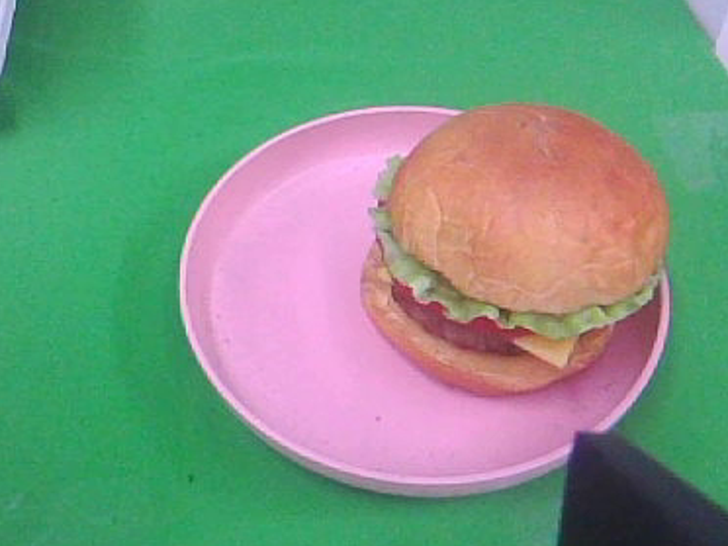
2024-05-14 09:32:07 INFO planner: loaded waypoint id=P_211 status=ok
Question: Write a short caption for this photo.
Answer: Burger on a round plate

Question: Find which of the burger located at [519, 245] and the pink plate located at [286, 314] lies farther from the camera.
Answer: pink plate

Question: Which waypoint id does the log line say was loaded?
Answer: P_211

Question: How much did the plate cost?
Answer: Can't tell from the photo

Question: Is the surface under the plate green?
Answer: Yes, it's green

Question: whether pixel [278, 456] is farther from the viewer than pixel [271, 53]
Return a boolean.
Answer: False

Question: I'd like to know the distance between the pink plate located at [286, 314] and pixel [482, 28]. I need it in inches. Leave out the unit.
Answer: 9.9

